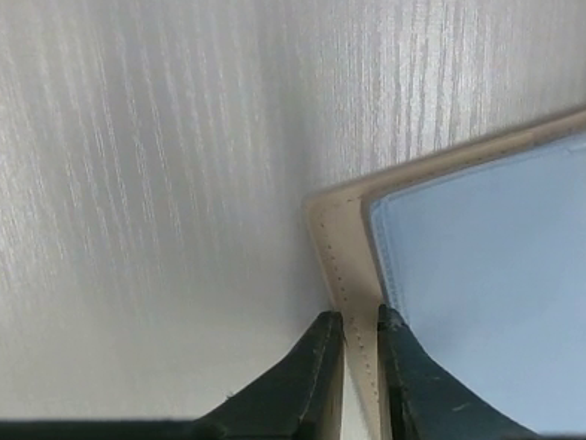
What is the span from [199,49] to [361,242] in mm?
57

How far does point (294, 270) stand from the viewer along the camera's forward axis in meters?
0.14

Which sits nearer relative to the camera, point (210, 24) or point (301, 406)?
point (301, 406)

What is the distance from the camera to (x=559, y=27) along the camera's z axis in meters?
0.13

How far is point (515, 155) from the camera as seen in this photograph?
140 millimetres

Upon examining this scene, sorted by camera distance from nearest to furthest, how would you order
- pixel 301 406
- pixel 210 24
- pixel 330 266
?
pixel 301 406 → pixel 210 24 → pixel 330 266

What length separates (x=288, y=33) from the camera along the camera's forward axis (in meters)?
0.12

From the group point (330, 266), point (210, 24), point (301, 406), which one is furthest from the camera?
point (330, 266)

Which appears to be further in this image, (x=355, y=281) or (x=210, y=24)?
(x=355, y=281)

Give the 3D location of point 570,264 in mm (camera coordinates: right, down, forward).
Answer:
(76, 12, 151)

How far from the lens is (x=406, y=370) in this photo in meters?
0.10

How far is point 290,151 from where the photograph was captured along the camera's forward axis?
0.13m

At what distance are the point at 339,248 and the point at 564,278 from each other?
6.4 cm

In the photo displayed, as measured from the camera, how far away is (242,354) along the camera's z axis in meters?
0.15

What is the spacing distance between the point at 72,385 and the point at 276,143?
0.250ft

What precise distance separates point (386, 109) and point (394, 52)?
0.01 meters

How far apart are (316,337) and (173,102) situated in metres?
0.06

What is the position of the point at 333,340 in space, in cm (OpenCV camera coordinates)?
(0.8, 2.5, 11.9)

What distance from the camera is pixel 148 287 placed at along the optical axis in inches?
5.47

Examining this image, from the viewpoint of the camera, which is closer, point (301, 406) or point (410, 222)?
point (301, 406)

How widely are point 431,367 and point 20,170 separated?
92mm

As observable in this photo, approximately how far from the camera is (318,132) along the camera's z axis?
133mm

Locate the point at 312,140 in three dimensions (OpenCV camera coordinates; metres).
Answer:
(0.005, -0.018, 0.133)
